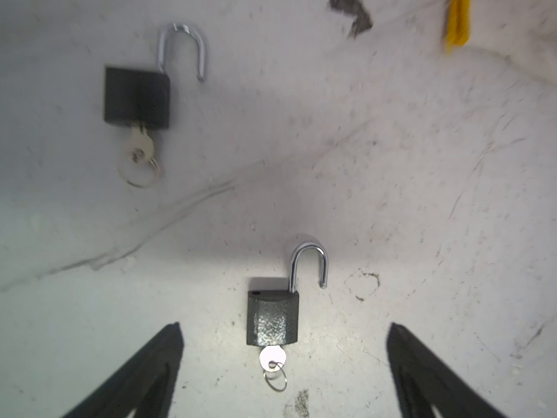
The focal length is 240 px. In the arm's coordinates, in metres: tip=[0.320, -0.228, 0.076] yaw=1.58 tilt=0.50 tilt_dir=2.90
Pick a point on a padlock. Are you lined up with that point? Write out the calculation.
Padlock: pixel (273, 307)
Where the gripper would land: (273, 294)
Offset right in the picture: about 0.000 m
Offset up in the picture: about -0.007 m
Picture right, in the arm's axes = (cos(yaw), sin(yaw)) = (cos(1.58), sin(1.58)) = (-0.009, 1.000)
Picture up, in the arm's axes = (-sin(yaw), cos(yaw)) = (-1.000, -0.009)
Move = offset right * picture right + offset up * picture up = 0.000 * (-0.009, 1.000) + (-0.007) * (-1.000, -0.009) = (0.007, 0.000) m
Target = tip + move = (0.320, -0.228) + (0.007, 0.000) = (0.327, -0.228) m
Length of the move = sqrt(0.007^2 + 0.000^2) = 0.007 m
Lined up (within 0.02 m)? 0.007 < 0.02, so yes
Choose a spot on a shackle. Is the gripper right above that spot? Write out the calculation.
Shackle: pixel (307, 246)
Where the gripper would land: (273, 294)
Offset right in the picture: about 0.023 m
Offset up in the picture: about 0.028 m
Picture right, in the arm's axes = (cos(yaw), sin(yaw)) = (cos(1.58), sin(1.58)) = (-0.009, 1.000)
Picture up, in the arm's axes = (-sin(yaw), cos(yaw)) = (-1.000, -0.009)
Move = offset right * picture right + offset up * picture up = 0.023 * (-0.009, 1.000) + 0.028 * (-1.000, -0.009) = (-0.028, 0.023) m
Target = tip + move = (0.320, -0.228) + (-0.028, 0.023) = (0.292, -0.205) m
Length of the move = sqrt((-0.028)^2 + 0.023^2) = 0.036 m
Lined up (within 0.02 m)? 0.036 >= 0.02, so no
